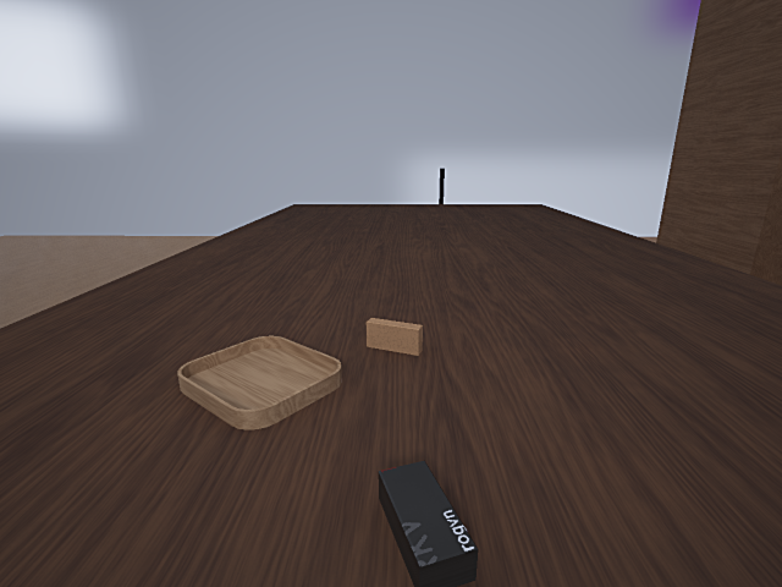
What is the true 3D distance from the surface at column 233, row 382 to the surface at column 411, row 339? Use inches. about 6.2 inches
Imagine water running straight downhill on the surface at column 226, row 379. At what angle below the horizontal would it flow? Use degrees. about 0°
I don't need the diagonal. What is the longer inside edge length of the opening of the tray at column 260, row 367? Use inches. about 4.2 inches
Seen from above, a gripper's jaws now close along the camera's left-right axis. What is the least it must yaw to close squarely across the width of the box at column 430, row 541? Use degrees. about 18°
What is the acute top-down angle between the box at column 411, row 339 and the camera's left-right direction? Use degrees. about 22°
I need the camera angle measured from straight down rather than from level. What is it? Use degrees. about 72°
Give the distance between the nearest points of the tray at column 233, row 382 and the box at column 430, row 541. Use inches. about 4.0 inches
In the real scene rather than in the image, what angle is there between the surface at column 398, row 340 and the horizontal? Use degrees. about 90°
